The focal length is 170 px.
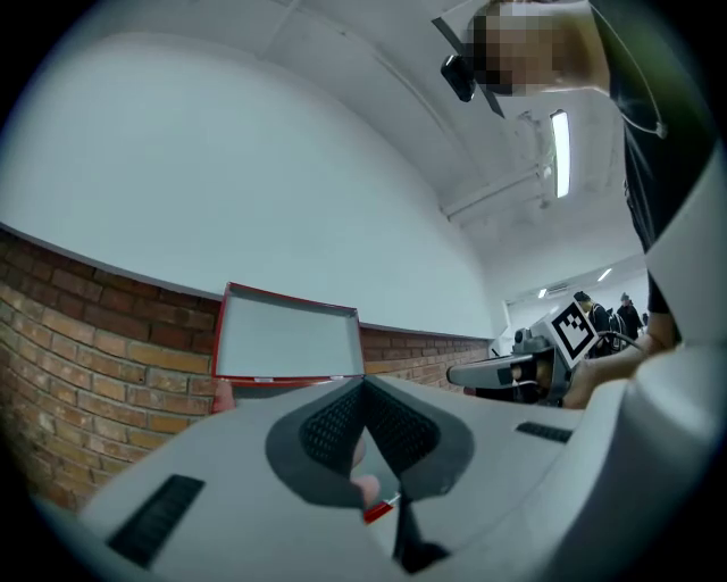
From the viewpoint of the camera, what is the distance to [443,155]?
4.695 feet

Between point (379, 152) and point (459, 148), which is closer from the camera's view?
point (379, 152)

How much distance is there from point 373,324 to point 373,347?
178 mm

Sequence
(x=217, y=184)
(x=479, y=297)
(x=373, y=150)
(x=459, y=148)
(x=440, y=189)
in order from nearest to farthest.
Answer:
(x=217, y=184) < (x=373, y=150) < (x=459, y=148) < (x=440, y=189) < (x=479, y=297)

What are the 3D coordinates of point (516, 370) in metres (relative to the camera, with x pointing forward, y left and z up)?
(0.133, -0.157, -0.081)

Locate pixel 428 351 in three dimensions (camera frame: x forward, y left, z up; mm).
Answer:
(1056, -428, -401)

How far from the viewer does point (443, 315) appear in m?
1.075

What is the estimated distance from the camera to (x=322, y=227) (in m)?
0.566

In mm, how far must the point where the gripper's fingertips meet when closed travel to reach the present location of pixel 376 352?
683

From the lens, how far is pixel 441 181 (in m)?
1.723

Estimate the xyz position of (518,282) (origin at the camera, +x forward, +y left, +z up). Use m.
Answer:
(2.373, -2.676, 0.151)

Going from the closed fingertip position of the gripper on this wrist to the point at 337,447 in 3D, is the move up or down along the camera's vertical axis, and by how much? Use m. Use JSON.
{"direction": "down", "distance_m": 0.031}

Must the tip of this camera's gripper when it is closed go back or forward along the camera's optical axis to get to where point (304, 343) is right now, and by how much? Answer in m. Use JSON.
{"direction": "forward", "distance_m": 0.290}

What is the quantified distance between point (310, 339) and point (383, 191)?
3.048 ft

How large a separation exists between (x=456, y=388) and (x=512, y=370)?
1.508m

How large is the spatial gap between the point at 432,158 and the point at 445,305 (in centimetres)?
155.1

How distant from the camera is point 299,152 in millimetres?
572

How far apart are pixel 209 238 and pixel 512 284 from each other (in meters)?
3.635

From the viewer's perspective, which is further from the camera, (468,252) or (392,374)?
(468,252)

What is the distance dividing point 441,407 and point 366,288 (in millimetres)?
581

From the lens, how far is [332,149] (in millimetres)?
722

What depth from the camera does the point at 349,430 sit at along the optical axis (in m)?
0.084

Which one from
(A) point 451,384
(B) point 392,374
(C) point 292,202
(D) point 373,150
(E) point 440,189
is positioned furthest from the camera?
(E) point 440,189

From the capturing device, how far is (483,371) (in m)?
0.151

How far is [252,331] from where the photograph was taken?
329 millimetres

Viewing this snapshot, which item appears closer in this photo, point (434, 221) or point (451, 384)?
point (451, 384)

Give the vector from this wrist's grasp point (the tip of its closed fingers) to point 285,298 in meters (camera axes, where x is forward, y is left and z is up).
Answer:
(0.300, 0.205, 0.035)
